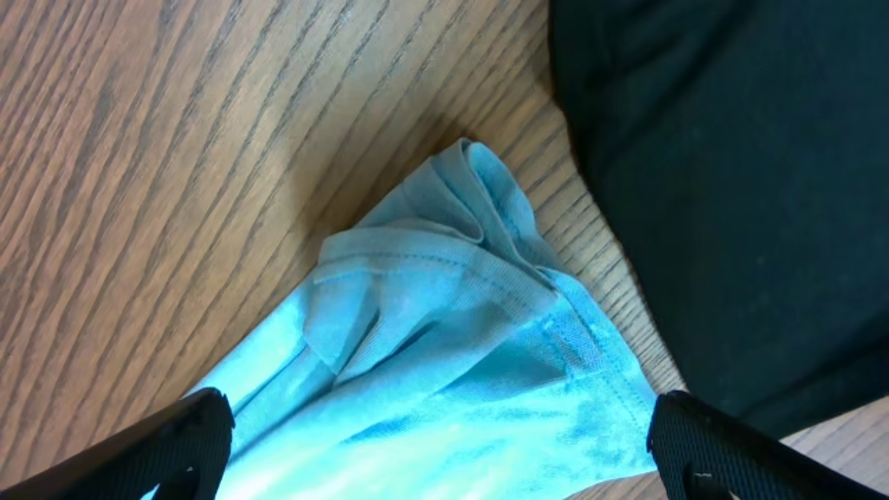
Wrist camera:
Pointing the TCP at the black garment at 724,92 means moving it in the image up.
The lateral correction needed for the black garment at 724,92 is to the right.
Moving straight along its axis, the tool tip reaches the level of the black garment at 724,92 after ten centimetres.
